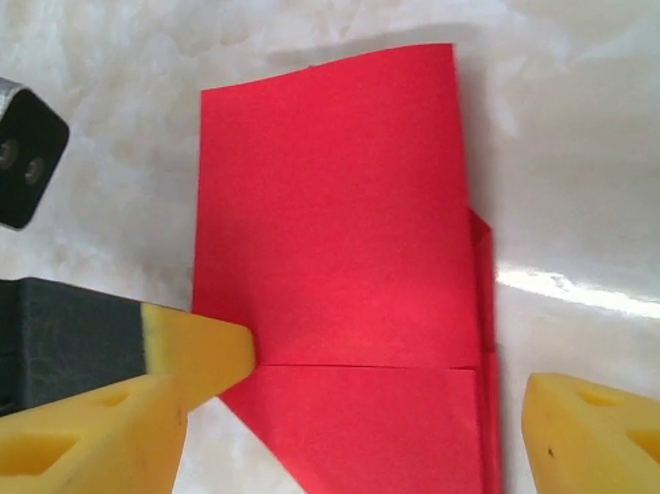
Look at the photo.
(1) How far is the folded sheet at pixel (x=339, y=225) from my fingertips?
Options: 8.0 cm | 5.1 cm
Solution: 8.0 cm
